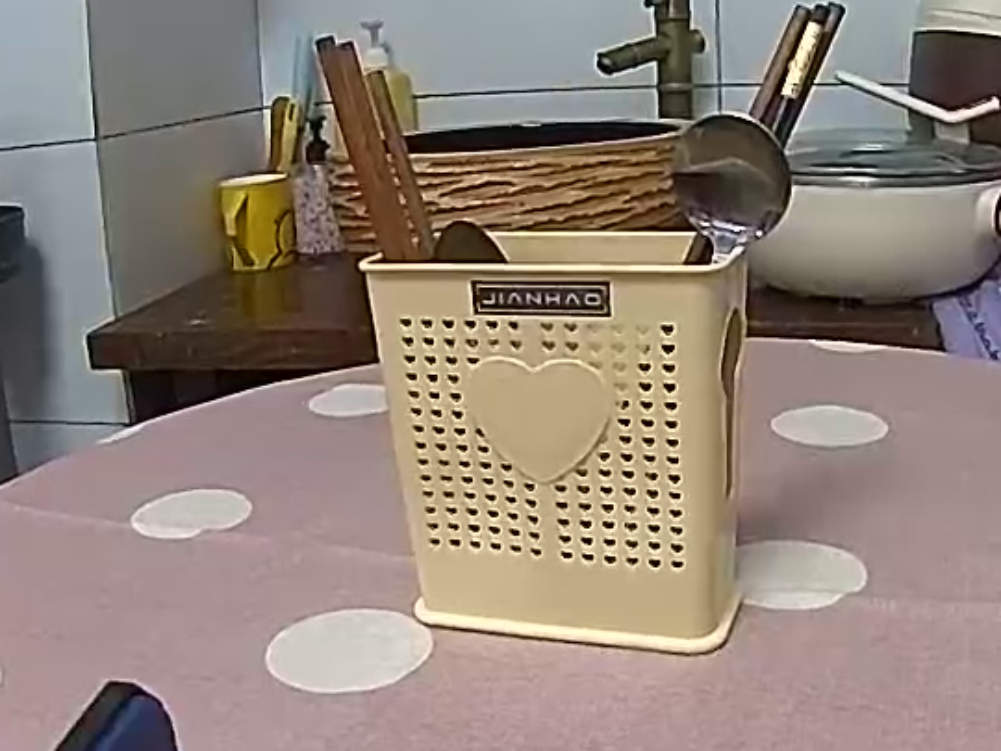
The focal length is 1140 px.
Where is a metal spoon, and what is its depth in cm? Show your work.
Position in the image: (727, 165)
Edges: (712, 116), (751, 243)
Span in the image = sqrt((751 - 712)^2 + (243 - 116)^2) = 133 px
Actual span: about 4.9 cm
Depth = focal length * actual span / span in the image = 1140 * 4.9 / 133 = 42.0 cm
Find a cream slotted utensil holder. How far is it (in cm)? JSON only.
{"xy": [553, 384], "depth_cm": 42.3}
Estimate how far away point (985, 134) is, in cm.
109.5
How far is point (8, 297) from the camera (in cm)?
110.2
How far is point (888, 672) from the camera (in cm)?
41.8
